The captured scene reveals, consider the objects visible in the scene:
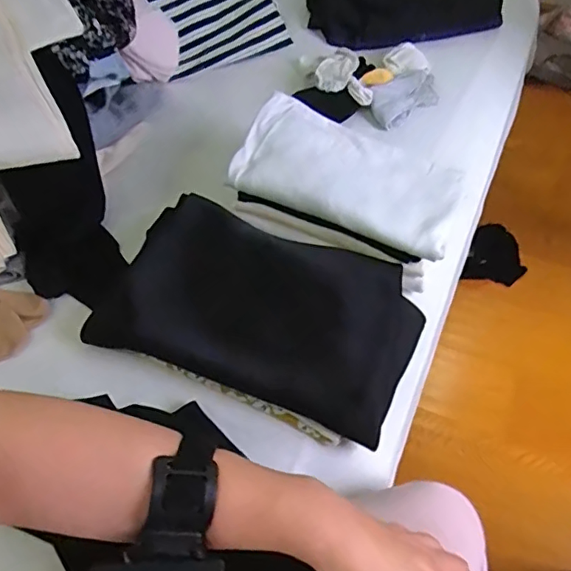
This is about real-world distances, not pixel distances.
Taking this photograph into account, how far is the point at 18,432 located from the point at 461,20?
37.66 inches

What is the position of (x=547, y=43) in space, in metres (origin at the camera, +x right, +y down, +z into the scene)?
(0.775, -0.714, 1.573)

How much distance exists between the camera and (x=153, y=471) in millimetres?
293

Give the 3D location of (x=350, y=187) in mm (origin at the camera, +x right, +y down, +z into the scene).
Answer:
(74, -111, 600)

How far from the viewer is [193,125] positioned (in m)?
0.828

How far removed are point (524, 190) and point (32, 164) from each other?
47.11 inches

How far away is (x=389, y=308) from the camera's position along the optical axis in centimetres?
56.1

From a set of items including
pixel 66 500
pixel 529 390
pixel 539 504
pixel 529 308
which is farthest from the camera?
pixel 529 308

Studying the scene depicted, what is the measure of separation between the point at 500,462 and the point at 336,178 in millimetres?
676

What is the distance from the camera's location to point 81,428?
0.968 ft

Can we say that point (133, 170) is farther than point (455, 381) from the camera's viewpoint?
No

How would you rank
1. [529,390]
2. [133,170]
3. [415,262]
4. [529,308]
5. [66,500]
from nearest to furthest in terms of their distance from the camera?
[66,500], [415,262], [133,170], [529,390], [529,308]

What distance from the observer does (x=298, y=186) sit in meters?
0.587

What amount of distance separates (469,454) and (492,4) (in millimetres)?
803

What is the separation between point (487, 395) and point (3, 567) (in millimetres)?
857

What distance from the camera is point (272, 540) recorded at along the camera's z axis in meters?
0.299

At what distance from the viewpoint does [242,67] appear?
0.898m

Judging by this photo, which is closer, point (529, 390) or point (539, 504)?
point (539, 504)

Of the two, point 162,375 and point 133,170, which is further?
point 133,170

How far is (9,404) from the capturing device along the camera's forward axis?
285 mm

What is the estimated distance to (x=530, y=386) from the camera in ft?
3.432

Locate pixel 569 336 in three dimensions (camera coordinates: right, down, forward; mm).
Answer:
(598, 107, 1122)

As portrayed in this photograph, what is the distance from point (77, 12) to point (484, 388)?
2.991ft
